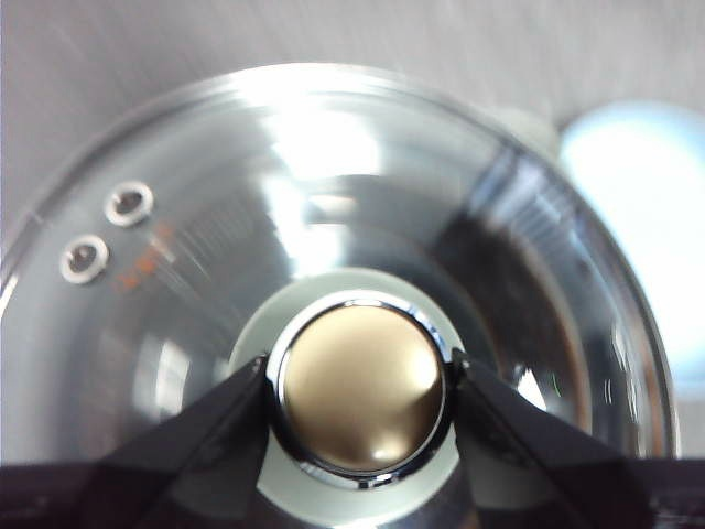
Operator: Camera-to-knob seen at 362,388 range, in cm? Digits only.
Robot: 11.0
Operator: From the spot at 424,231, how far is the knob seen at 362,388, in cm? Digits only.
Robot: 9.4
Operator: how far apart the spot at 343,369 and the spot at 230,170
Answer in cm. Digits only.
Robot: 10.6
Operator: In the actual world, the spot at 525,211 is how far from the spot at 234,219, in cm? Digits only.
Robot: 10.8
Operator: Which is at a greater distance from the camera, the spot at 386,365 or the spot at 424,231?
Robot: spot at 424,231
